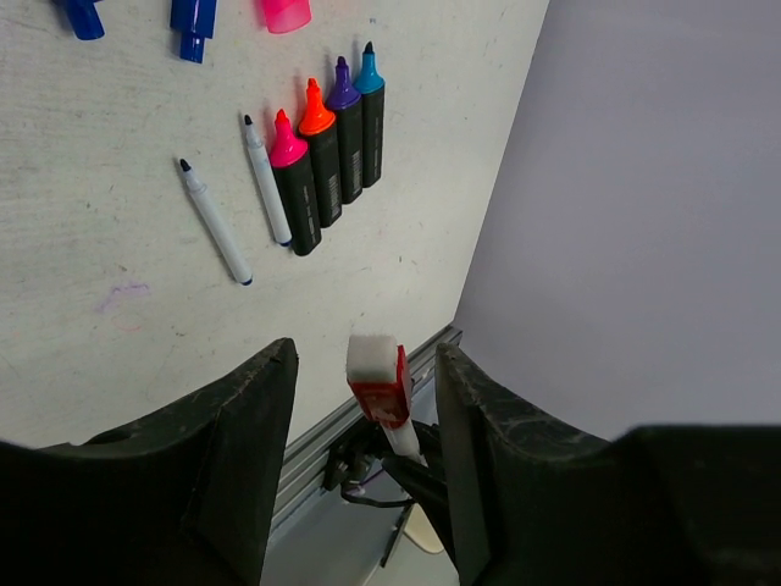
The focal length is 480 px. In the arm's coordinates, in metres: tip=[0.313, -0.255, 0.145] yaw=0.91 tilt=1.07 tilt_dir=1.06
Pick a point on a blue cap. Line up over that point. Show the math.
Blue cap: pixel (190, 23)
Going straight down, the gripper lands at: (95, 235)
Error right in the picture ≈ 0.065 m
Error up in the picture ≈ 0.066 m
Picture right, in the arm's axes = (cos(yaw), sin(yaw)) = (cos(0.91), sin(0.91)) = (0.614, 0.790)
Picture up, in the arm's axes = (-sin(yaw), cos(yaw)) = (-0.790, 0.614)
Move = error right · picture right + error up · picture up = 0.065 · (0.614, 0.790) + 0.066 · (-0.790, 0.614) = (-0.012, 0.092) m
Goal = tip + move = (0.313, -0.255) + (-0.012, 0.092) = (0.301, -0.163) m
Distance to move = √((-0.012)² + 0.092²) = 0.093 m
Lined up before the move (within 0.02 m)? 0.093 ≥ 0.02, so no
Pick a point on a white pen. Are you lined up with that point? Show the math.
White pen: pixel (221, 231)
Going straight down, the gripper lands at: (95, 235)
Error right in the picture ≈ 0.056 m
Error up in the picture ≈ -0.030 m
Picture right, in the arm's axes = (cos(yaw), sin(yaw)) = (cos(0.91), sin(0.91)) = (0.614, 0.790)
Picture up, in the arm's axes = (-sin(yaw), cos(yaw)) = (-0.790, 0.614)
Move = error right · picture right + error up · picture up = 0.056 · (0.614, 0.790) + (-0.030) · (-0.790, 0.614) = (0.058, 0.026) m
Goal = tip + move = (0.313, -0.255) + (0.058, 0.026) = (0.371, -0.229) m
Distance to move = √(0.058² + 0.026²) = 0.064 m
Lined up (within 0.02 m)? 0.064 ≥ 0.02, so no
